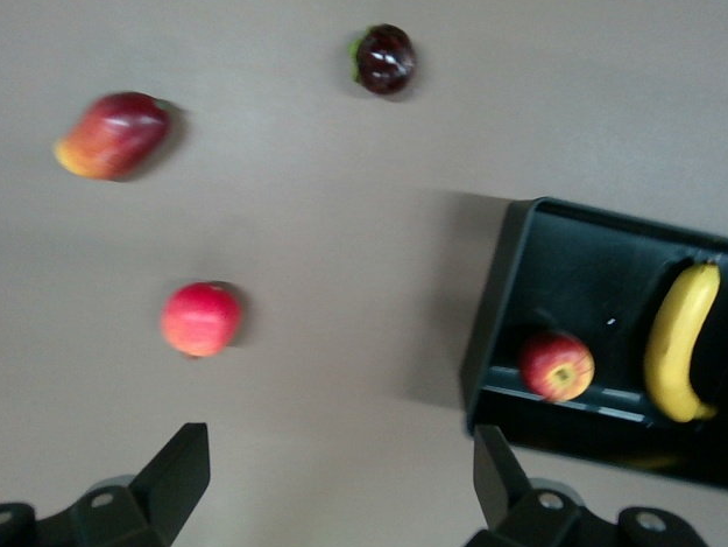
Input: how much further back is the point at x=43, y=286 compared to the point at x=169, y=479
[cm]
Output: ~41.4 cm.
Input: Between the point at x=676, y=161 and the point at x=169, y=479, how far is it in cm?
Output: ~54.4 cm.
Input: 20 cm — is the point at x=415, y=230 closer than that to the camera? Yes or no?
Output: No.
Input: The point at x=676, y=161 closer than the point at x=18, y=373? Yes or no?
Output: Yes.
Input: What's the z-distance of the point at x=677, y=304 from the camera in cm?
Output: ~47.2 cm.
